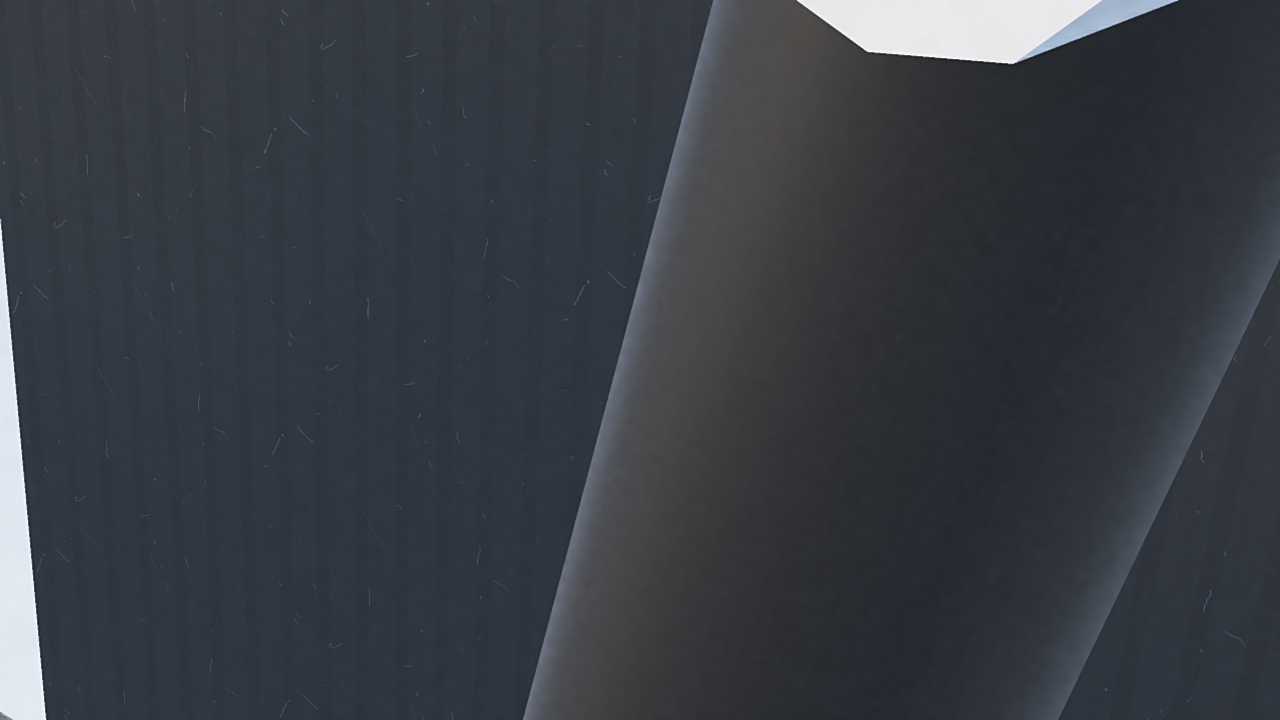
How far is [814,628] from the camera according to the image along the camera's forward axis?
1.369ft

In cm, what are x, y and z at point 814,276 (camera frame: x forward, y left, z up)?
(37.8, -2.1, 1.0)

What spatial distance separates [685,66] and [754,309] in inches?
28.07

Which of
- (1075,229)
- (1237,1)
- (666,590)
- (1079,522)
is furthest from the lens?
(666,590)

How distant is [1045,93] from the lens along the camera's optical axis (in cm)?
34.4

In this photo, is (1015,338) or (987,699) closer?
(1015,338)

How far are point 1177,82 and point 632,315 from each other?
0.370ft

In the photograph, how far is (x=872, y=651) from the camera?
0.419m

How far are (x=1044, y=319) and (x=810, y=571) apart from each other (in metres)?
0.057

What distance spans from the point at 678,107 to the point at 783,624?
69.9cm

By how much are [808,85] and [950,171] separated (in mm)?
20

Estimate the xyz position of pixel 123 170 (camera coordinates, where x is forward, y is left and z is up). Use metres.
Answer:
(1.323, 0.217, 0.080)

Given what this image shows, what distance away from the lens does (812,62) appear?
0.361 m

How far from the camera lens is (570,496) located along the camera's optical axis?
1246 mm

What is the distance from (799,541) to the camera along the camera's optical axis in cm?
40.7

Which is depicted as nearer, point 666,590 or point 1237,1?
point 1237,1

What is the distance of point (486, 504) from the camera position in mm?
1281

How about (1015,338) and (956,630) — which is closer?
(1015,338)

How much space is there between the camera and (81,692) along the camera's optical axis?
1.550 m

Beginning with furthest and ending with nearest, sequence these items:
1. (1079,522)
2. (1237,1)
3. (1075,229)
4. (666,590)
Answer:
(666,590) → (1079,522) → (1075,229) → (1237,1)

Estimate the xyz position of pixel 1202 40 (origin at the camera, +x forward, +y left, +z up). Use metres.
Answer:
(0.337, -0.060, 0.034)

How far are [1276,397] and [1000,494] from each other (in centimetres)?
63.1

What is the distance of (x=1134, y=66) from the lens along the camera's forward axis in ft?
1.113
